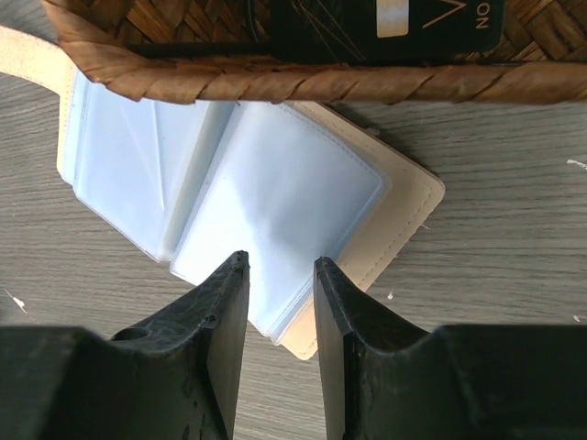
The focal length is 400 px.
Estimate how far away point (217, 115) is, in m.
0.146
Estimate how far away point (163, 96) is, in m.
0.067
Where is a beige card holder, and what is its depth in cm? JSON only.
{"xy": [12, 52], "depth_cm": 17.3}
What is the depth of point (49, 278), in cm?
25.5
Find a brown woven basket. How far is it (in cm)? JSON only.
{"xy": [565, 34], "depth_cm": 10.3}
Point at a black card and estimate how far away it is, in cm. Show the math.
Position in the image: (325, 31)
Edges: (270, 32), (501, 32)
Size in pixels = 501 − 270 = 231 px
True size ≈ 6.6 cm
Depth = focal length × true size / size in pixels = 400 × 6.6 / 231 = 11.4 cm
